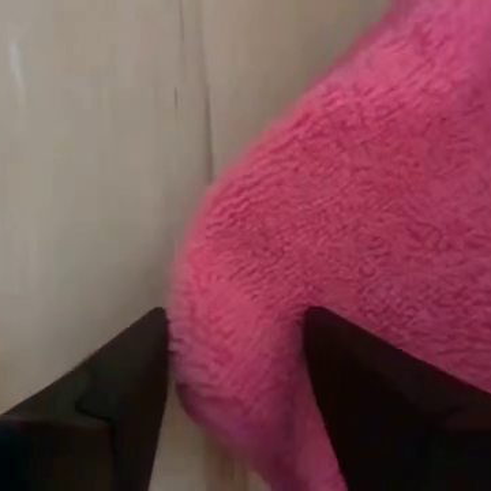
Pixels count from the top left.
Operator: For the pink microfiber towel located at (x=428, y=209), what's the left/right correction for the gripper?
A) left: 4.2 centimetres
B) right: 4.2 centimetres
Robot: B)
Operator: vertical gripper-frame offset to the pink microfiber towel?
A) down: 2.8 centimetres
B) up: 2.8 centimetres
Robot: B)
